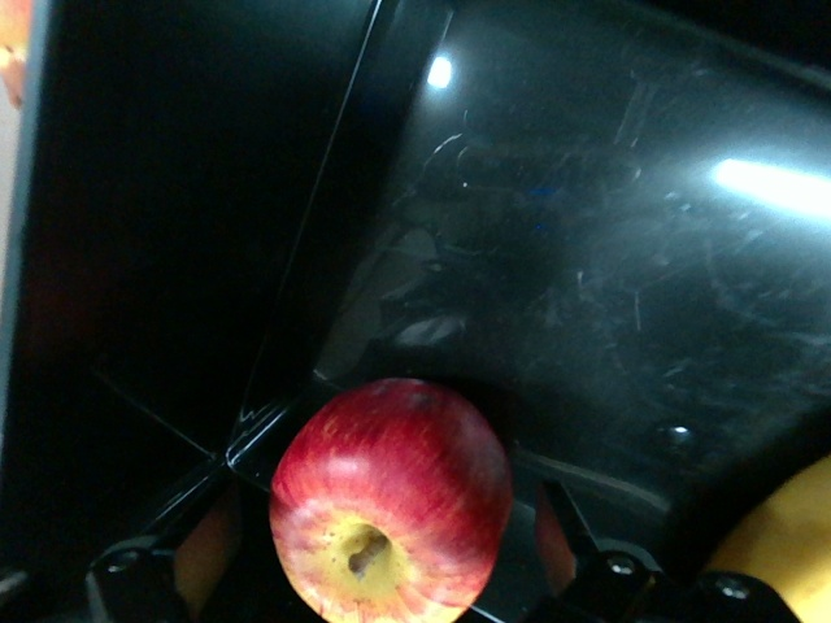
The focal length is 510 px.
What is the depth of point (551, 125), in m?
0.150
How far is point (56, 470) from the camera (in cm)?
12.5
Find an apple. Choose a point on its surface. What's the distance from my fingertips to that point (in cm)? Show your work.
Where the fingertips would meet: at (388, 507), depth ≈ 16.4 cm
Apple: at (391, 506), depth ≈ 12.4 cm
Forward = object depth − fingertip depth = 12.4 − 16.4 = -4.0 cm
Right of the fingertips ≈ 0.3 cm
Down from the fingertips ≈ -1.5 cm
Total distance = √(forward² + right² + down²) = √((-4.0)² + 0.3² + (-1.5)²) = 4.3 cm
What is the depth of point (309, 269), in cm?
18.3
